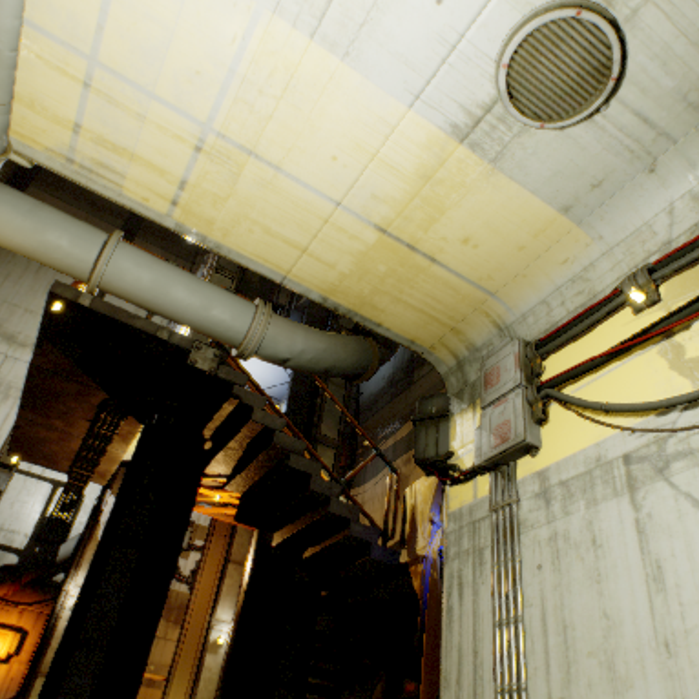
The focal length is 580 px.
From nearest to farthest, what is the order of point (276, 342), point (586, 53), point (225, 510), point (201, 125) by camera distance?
1. point (586, 53)
2. point (201, 125)
3. point (276, 342)
4. point (225, 510)

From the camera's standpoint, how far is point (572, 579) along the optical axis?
3.90 m

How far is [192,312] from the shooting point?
221 inches

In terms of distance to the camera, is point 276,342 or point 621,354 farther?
point 276,342

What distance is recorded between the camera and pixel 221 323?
571cm

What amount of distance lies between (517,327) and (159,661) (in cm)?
1327

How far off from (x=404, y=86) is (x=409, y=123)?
27 centimetres

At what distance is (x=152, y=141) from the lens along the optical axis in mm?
4889

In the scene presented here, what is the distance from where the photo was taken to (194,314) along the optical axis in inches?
222

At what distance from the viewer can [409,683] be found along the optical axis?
31.5 ft

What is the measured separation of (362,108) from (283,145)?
0.71 metres

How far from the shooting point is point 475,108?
431 centimetres

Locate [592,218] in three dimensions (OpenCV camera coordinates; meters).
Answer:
(2.03, -1.08, 4.86)

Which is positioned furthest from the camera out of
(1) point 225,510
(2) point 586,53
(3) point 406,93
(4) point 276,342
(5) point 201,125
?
(1) point 225,510

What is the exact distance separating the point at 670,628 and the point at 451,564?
7.15 feet

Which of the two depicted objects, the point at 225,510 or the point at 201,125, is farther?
the point at 225,510

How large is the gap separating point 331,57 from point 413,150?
2.95ft

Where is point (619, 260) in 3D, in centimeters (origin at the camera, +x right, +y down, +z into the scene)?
(227, -73, 484)

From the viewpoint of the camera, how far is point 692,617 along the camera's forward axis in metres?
3.09

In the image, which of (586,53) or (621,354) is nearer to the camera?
(586,53)

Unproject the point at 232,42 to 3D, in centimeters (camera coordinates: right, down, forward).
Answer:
(-79, -209, 421)

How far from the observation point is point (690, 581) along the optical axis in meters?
3.19

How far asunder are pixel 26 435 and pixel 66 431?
96 cm
